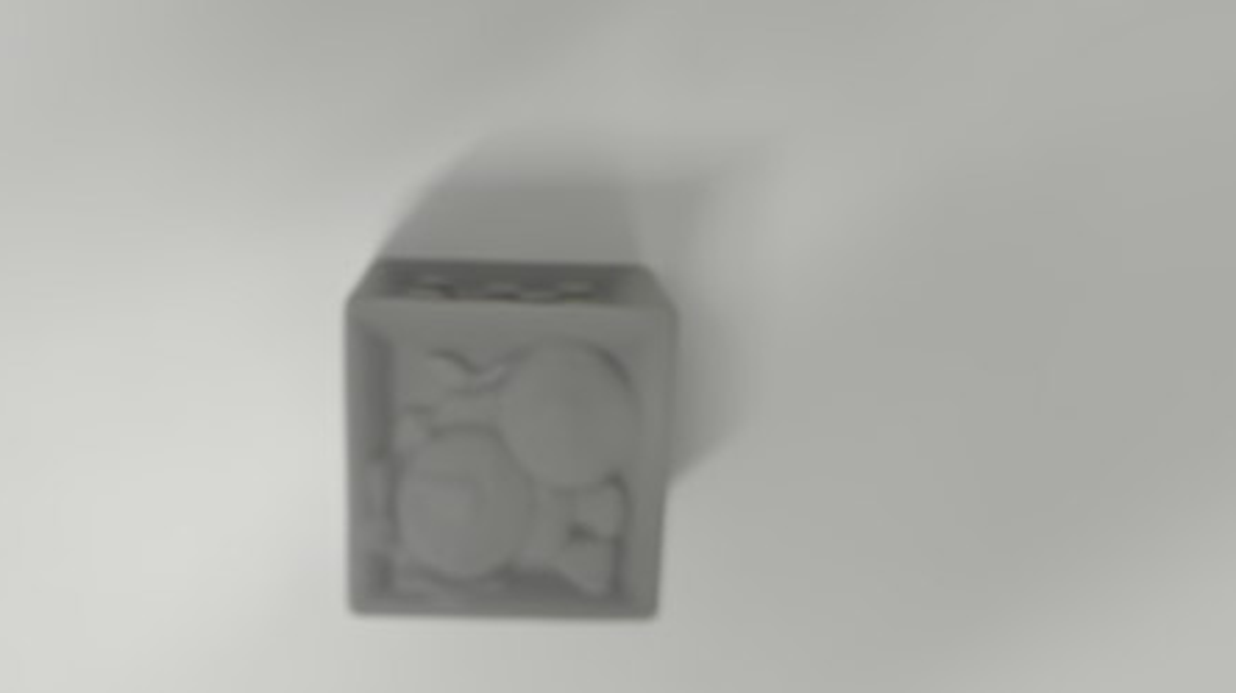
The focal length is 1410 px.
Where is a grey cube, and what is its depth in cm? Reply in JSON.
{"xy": [510, 385], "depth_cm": 23.3}
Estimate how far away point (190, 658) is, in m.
0.30
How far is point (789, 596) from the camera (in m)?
0.29
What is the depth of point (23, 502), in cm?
29.2
